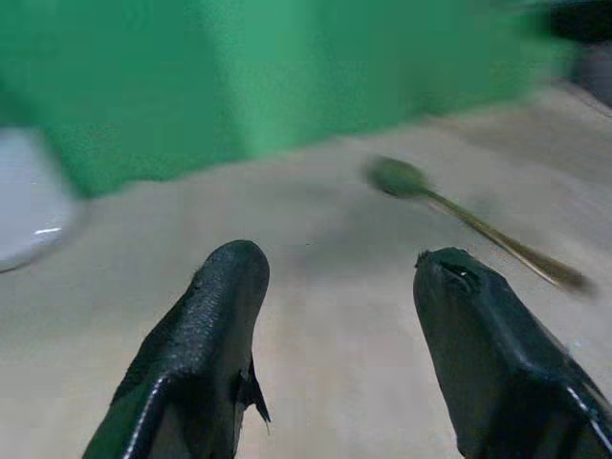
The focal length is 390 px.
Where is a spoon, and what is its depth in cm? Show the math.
Pixel: (421, 186)
Opposite edges: (370, 163), (592, 284)
Span in the image = sqrt((592 - 370)^2 + (284 - 163)^2) = 253 px
Real span ≈ 19.1 cm
Depth = focal length * real span / span in the image = 390 * 19.1 / 253 = 29.4 cm
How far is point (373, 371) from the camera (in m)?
0.207
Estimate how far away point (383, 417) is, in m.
0.187
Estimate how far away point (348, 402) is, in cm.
19.7
